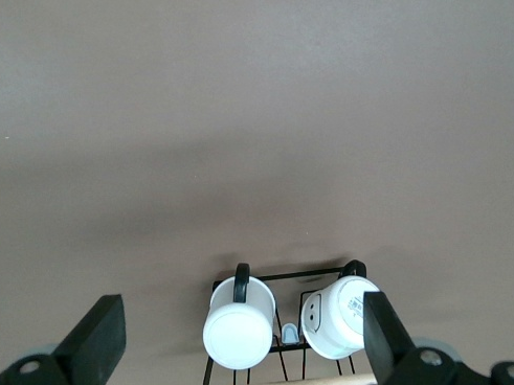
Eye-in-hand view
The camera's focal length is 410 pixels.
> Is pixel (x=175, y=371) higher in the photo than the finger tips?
no
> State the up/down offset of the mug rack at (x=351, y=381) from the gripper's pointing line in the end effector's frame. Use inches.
10.8 inches down
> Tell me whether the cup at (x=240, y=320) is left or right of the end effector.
left
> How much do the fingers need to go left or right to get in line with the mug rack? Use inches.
4.6 inches right
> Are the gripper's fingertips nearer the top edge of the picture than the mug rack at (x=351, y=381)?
yes
